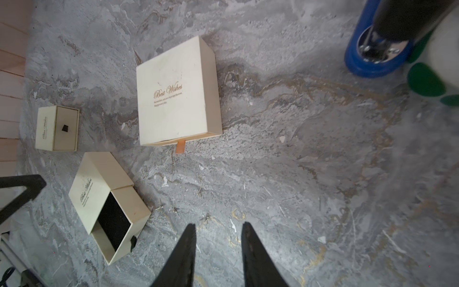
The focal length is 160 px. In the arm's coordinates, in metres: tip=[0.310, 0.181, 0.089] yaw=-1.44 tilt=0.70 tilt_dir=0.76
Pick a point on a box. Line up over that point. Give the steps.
Box: at (113, 212)
Spot straight below the gripper: (255, 201)
Gap right in the image ~ -0.200 m
Gap up in the image ~ -0.035 m
Image right, in the arm's axes = (cos(yaw), sin(yaw)) = (cos(-1.44), sin(-1.44)) = (0.130, -0.991)
Image up, in the arm's axes = (-sin(yaw), cos(yaw)) = (0.991, 0.130)
Move = gap right * image right + gap up * image up = -0.200 * (0.130, -0.991) + (-0.035) * (0.991, 0.130) = (-0.061, 0.194) m
New position = tip + move = (0.310, 0.181) + (-0.061, 0.194) = (0.249, 0.375) m
Length of the move = sqrt((-0.061)**2 + 0.194**2) = 0.203 m
Lined up before the move (within 0.02 m)? 0.203 >= 0.02, so no
